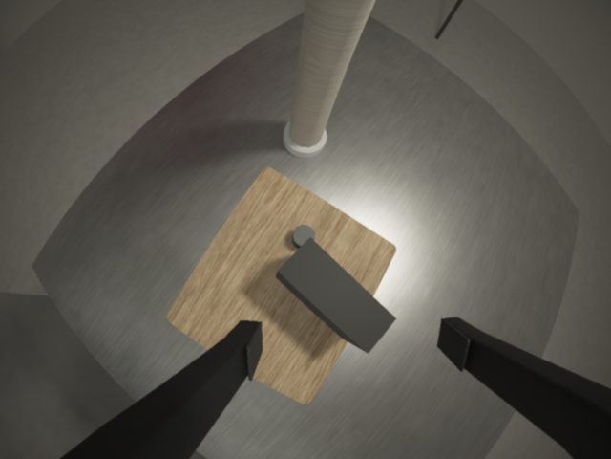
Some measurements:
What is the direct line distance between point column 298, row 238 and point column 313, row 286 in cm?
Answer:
~13.5 centimeters
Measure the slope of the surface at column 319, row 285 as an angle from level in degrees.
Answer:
~0°
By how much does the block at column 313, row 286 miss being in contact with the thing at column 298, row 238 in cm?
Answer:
~0.6 centimeters
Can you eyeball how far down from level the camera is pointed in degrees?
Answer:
~75°
